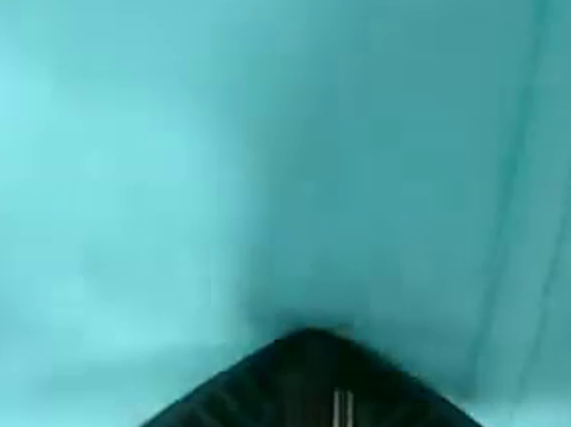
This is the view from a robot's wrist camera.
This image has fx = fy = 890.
Query: Along the viewing direction, how far away is the teal shirt at (x=134, y=34)? Answer in cm. Leave out the unit.
Result: 11.4
Query: Where along the depth axis is pixel (x=271, y=334), counting from the camera? Answer in cm. Leave out the unit.
Result: 13.3
Query: What is the true 3D distance from pixel (x=536, y=151) to the teal shirt at (x=134, y=34)? Answer in cm. Leave out the unit.
Result: 5.3
Query: What's the z-distance of pixel (x=241, y=28) from the camera? Answer in cm. Leave out the unit.
Result: 11.2
